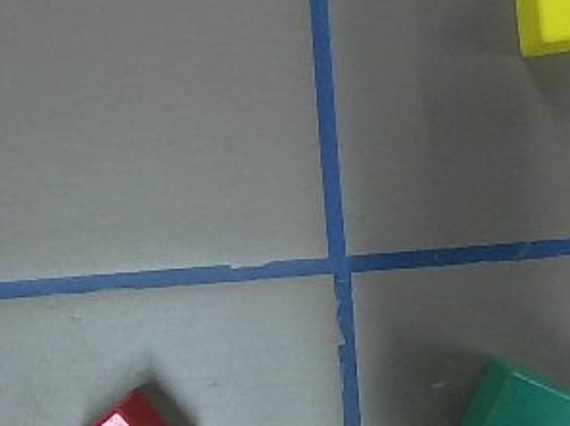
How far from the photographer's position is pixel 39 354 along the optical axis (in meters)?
0.52

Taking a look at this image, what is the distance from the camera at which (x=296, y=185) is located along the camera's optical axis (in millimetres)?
512

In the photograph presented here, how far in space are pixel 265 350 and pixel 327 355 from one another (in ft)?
0.12

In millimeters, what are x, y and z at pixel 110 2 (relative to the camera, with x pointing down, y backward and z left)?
(-118, -513, 99)

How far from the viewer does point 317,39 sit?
0.51 meters

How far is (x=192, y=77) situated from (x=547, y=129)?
0.661 ft

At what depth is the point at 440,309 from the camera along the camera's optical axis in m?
0.51

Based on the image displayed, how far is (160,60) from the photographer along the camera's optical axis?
51.3cm

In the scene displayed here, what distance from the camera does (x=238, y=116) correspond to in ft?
1.68

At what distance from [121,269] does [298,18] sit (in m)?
0.17

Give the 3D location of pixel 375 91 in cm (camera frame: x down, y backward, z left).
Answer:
(-6.8, -51.0, -5.0)

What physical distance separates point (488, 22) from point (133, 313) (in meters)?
0.26

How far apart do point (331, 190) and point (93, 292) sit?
150mm

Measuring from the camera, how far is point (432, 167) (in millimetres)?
510

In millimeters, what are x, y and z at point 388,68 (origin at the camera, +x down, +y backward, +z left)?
(-81, -510, -58)

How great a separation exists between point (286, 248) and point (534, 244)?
5.52 inches

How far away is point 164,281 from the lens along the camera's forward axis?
51.5cm

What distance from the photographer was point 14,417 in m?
0.52
